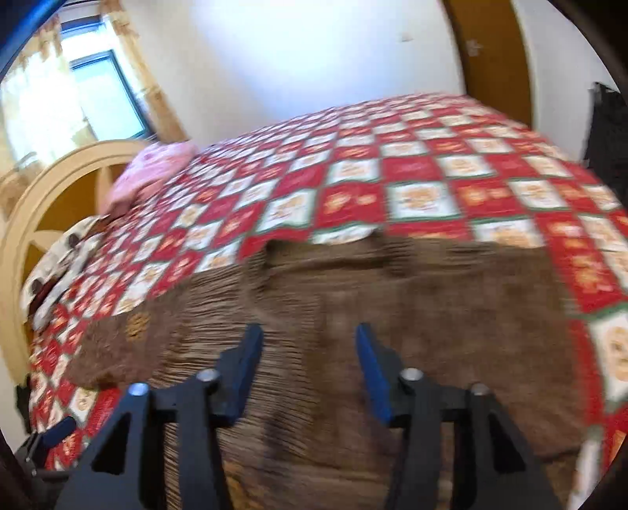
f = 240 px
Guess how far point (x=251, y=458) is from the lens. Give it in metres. ~0.132 metres.
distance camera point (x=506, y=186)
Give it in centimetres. ~25.3 centimetres.
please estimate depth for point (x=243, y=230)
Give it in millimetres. ~374 millimetres.
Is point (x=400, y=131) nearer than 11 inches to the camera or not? No.
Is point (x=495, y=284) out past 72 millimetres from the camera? Yes.
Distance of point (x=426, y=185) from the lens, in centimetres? ~31.2 centimetres.
